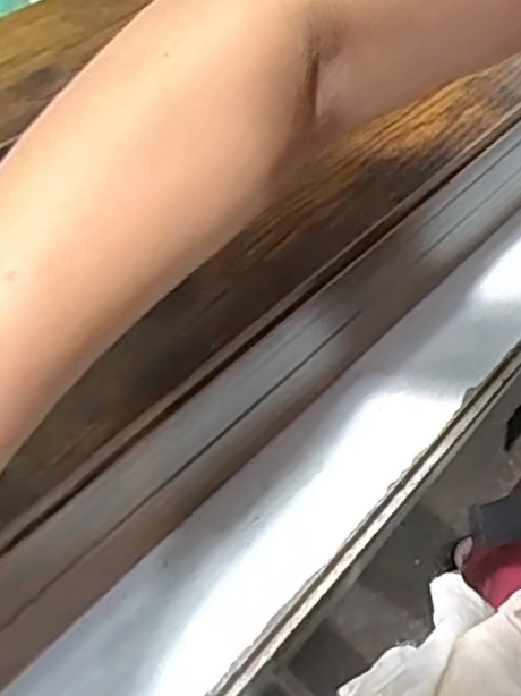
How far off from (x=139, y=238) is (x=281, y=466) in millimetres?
259

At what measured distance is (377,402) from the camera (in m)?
0.49

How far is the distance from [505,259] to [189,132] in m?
0.38

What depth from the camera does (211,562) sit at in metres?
0.44

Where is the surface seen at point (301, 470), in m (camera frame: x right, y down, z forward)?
(0.028, 0.076, 0.463)

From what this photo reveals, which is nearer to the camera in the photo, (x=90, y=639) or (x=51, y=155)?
(x=51, y=155)

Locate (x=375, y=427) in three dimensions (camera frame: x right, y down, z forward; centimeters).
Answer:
(7.6, 5.1, 47.6)

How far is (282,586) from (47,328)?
256mm

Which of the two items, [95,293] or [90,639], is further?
[90,639]

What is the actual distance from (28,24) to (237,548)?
35.8 centimetres

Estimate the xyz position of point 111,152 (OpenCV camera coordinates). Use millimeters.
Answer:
(-42, -58, 236)

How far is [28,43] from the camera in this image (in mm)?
510

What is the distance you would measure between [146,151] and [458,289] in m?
0.35

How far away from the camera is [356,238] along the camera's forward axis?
371mm

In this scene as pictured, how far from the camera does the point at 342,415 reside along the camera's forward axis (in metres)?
0.48

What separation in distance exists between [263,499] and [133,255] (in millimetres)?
252

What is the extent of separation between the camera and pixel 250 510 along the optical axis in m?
0.45

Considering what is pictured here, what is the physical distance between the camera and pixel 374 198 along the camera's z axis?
38.6cm

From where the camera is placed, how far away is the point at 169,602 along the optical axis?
426 millimetres

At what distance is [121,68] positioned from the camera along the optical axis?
0.24 meters
